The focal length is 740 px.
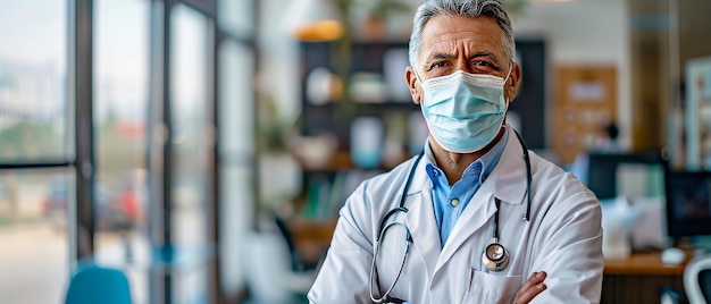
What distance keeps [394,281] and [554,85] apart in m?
7.52

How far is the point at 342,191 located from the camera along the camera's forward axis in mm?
5953

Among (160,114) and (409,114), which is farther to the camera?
(409,114)

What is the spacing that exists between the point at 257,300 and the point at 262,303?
0.56 ft

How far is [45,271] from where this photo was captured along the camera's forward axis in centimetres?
307

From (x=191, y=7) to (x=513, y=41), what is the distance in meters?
3.64

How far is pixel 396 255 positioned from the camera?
1.72 metres

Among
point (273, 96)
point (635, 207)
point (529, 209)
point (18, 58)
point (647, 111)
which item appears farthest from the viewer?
point (647, 111)

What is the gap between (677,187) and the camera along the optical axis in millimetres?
3479

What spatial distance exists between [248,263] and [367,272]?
4786 mm

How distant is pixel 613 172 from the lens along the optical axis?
388cm

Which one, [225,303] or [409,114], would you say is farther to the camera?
[409,114]

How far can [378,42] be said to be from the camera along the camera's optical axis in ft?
24.2

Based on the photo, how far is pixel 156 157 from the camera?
4508 millimetres

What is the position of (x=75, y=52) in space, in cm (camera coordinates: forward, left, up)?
(320, 121, 43)

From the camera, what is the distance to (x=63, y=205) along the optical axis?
3.14 metres

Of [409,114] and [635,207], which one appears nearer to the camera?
[635,207]

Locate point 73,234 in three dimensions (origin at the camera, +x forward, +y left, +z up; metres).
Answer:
(3.23, 1.23, -0.36)

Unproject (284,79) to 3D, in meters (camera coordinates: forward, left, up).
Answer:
(7.42, 0.71, 0.72)

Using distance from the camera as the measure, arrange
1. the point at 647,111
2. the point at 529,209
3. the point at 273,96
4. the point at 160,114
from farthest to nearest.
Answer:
1. the point at 647,111
2. the point at 273,96
3. the point at 160,114
4. the point at 529,209

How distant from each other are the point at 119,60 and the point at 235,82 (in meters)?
2.53

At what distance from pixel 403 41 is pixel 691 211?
4.27 m

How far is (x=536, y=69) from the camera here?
7.46m
